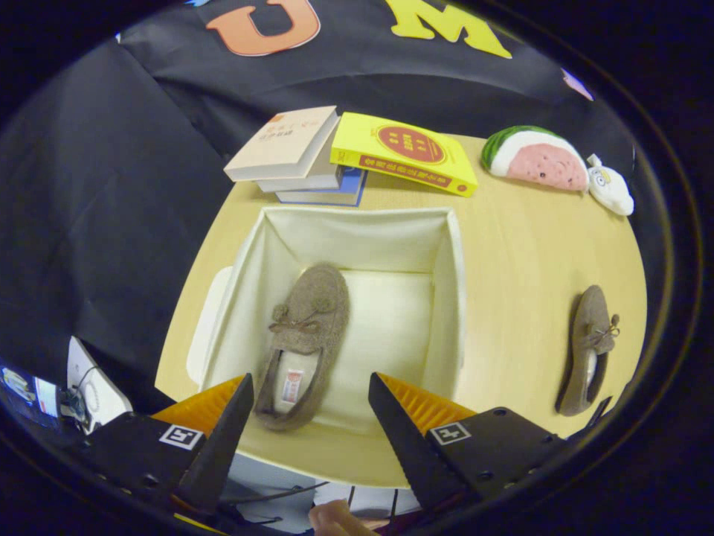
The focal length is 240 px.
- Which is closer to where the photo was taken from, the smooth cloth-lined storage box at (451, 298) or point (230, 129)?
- Between the smooth cloth-lined storage box at (451, 298) and point (230, 129), the one closer to the camera is the smooth cloth-lined storage box at (451, 298).
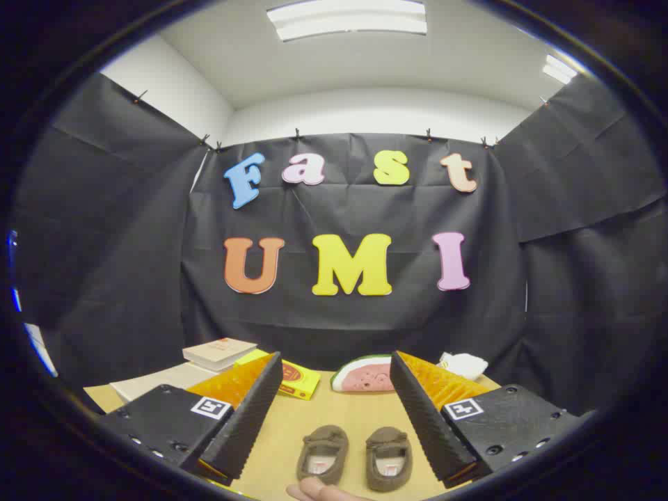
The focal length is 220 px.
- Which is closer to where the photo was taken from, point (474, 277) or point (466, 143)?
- Between point (474, 277) and point (466, 143), the one closer to the camera is point (474, 277).
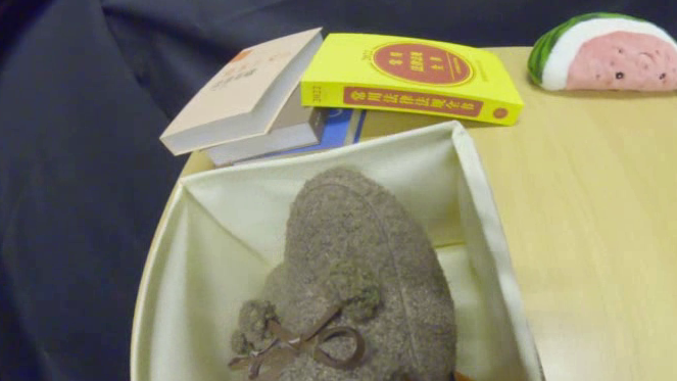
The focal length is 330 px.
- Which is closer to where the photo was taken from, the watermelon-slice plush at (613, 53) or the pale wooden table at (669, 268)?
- Between the watermelon-slice plush at (613, 53) and the pale wooden table at (669, 268), the one closer to the camera is the pale wooden table.
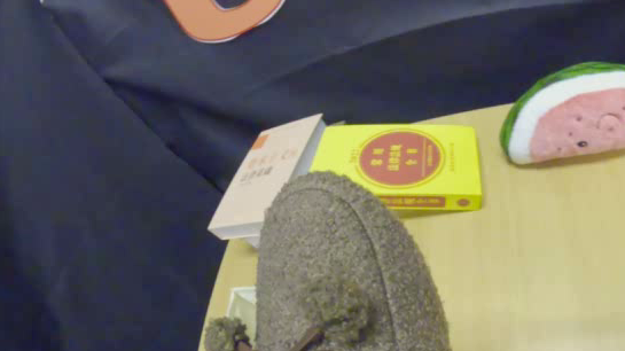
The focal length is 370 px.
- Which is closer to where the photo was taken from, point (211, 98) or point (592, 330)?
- Between point (211, 98) and point (592, 330), the one closer to the camera is point (592, 330).
